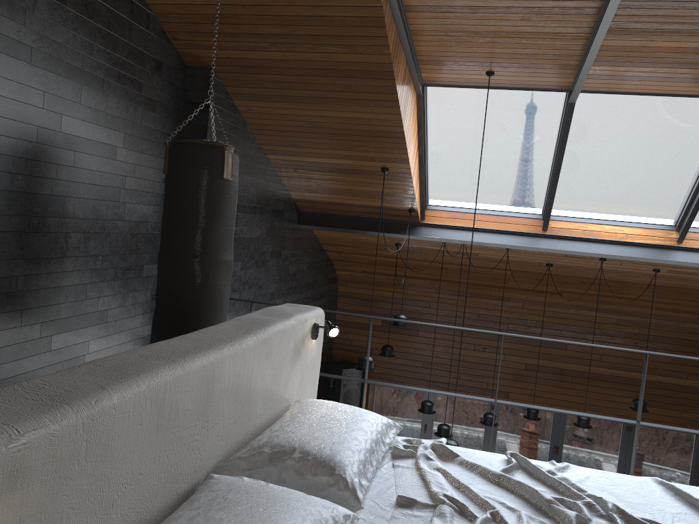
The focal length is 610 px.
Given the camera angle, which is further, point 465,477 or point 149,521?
point 465,477

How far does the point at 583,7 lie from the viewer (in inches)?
149

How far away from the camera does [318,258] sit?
311 inches

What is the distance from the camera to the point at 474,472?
237 cm

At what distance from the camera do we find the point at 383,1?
3638 mm

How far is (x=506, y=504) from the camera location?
210 centimetres

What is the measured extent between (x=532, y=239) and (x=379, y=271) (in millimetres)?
2671

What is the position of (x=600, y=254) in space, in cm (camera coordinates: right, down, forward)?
(257, -7, 619)

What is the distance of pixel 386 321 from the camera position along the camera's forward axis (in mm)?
9016

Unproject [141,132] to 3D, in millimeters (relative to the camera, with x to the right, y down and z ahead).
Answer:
(-1393, -863, 4057)

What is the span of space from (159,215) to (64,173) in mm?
1084

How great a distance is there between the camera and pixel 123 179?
3912mm

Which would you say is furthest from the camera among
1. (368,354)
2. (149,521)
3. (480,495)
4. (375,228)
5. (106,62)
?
(375,228)

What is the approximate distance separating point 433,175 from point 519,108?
1.21 metres

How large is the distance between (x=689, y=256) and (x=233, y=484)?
578 cm

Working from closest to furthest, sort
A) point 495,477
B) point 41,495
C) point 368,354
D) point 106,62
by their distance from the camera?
1. point 41,495
2. point 495,477
3. point 106,62
4. point 368,354

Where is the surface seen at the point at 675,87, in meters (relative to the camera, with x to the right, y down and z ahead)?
(2.60, -1.38, 4.83)

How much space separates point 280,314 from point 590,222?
460cm

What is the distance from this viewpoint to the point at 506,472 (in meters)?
2.39

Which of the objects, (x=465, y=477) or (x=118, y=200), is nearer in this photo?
(x=465, y=477)

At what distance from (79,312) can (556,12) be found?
3.51 m

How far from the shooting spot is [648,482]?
8.02ft

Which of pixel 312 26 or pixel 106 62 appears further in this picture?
pixel 312 26
